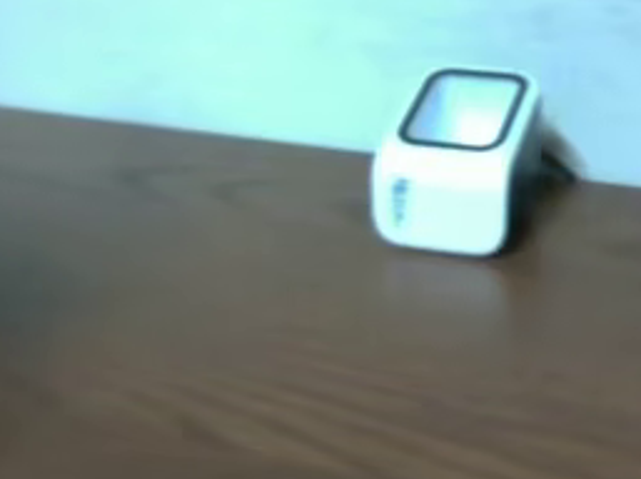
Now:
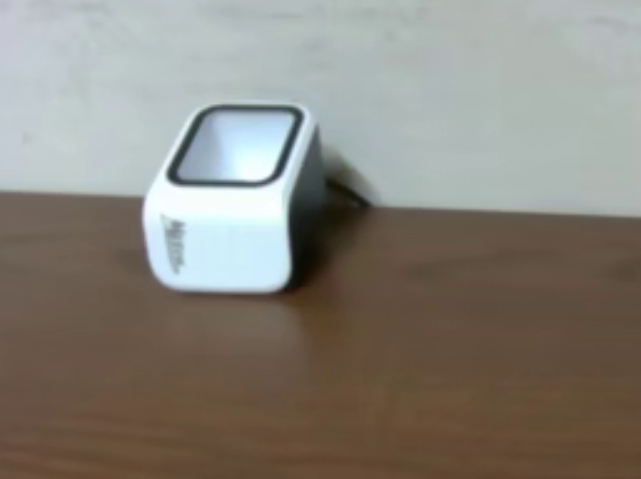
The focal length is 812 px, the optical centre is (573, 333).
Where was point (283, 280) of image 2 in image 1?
[495, 245]
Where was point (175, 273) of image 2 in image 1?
[396, 228]
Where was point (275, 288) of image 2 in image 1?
[487, 252]
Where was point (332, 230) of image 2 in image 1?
[541, 200]
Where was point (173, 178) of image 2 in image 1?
[403, 137]
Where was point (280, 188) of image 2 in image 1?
[502, 155]
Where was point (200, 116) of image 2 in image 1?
[431, 78]
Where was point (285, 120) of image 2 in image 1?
[510, 89]
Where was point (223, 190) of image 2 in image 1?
[448, 152]
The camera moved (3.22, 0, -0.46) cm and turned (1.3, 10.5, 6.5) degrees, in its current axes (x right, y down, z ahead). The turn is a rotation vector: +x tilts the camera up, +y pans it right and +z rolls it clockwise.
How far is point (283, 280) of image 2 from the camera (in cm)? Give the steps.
Same point in image 1: (495, 245)
Lens distortion: small
Without the rotation = (495, 245) rotated by (-1.3, -10.5, -6.5) degrees = (332, 279)
Shift in x = 332 - 283 = 49 px
Pixels from centre = 332 - 573 = -241 px
Depth = (focal length * move right - pixels from centre * move ahead) / shift = (812 * 3.22 - (-241) * (-0.46)) / 49 = (2614.64 - 110.86) / 49 = 2503.78 / 49 = 51.1 cm
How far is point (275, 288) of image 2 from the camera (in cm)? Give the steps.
Same point in image 1: (487, 252)
Lens distortion: small
Without the rotation = (487, 252) rotated by (-1.3, -10.5, -6.5) degrees = (324, 287)
Shift in x = 324 - 275 = 49 px
Pixels from centre = 324 - 573 = -249 px
Depth = (focal length * move right - pixels from centre * move ahead) / shift = (812 * 3.22 - (-249) * (-0.46)) / 49 = (2614.64 - 114.54) / 49 = 2500.1 / 49 = 51.0 cm
